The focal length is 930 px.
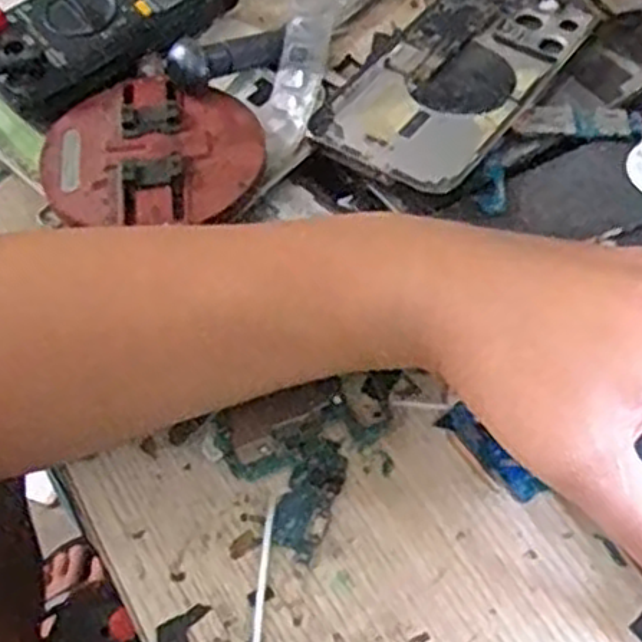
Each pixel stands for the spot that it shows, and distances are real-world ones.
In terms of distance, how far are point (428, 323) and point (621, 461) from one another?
0.241 ft

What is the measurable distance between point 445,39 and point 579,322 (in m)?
0.201

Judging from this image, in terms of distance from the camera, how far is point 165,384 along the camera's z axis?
329 mm

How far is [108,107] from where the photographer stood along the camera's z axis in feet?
1.364

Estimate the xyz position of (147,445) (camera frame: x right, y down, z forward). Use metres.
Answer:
(-0.067, 0.048, 0.364)

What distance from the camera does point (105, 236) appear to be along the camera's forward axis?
34.6cm

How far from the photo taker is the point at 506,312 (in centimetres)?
30.9

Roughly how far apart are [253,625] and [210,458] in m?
0.064

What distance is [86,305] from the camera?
0.320 metres

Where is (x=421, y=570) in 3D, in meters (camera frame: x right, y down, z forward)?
(0.036, 0.089, 0.343)

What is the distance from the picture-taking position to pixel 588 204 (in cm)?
40.6

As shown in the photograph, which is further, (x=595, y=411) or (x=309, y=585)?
(x=309, y=585)

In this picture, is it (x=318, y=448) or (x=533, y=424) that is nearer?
(x=533, y=424)

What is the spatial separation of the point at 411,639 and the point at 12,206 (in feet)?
0.838

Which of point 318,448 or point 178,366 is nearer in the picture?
point 178,366

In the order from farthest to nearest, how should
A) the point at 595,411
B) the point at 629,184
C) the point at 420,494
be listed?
the point at 629,184 > the point at 420,494 > the point at 595,411

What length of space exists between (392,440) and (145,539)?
0.331 ft

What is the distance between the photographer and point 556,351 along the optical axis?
0.995ft

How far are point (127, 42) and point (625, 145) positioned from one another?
235 mm

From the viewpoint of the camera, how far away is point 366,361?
33.4 centimetres

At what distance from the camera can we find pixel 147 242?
13.49 inches

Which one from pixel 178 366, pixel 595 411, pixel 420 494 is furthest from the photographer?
pixel 420 494

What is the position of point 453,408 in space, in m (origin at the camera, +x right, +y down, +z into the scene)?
(0.052, 0.034, 0.376)
